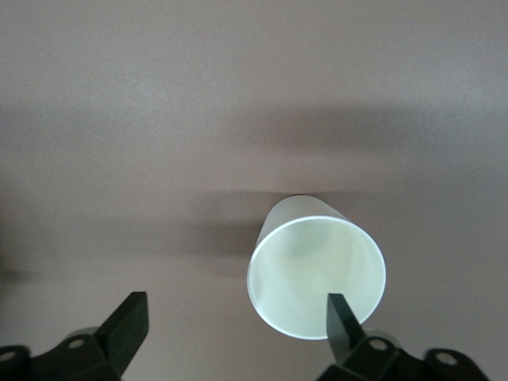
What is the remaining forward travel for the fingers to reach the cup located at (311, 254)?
85 millimetres
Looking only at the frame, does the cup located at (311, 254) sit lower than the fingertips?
No
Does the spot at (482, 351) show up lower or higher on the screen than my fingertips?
Lower
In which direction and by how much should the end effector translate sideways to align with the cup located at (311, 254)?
Right: 55 millimetres
